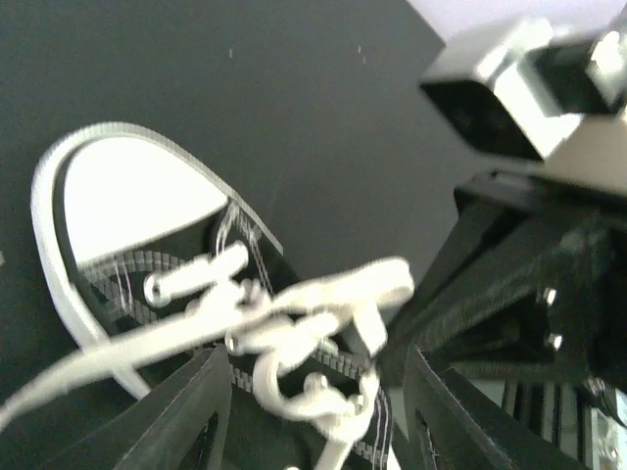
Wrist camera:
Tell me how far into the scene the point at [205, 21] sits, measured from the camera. 10.7 in.
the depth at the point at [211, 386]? 3.2 in.
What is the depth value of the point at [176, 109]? 8.8 in.
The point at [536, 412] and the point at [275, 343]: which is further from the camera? The point at [536, 412].
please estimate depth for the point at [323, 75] 12.9 in.
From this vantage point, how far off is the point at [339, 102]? 12.6 in.
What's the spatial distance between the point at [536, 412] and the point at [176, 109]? 12.8 in.
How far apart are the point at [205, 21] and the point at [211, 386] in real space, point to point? 10.8 in.
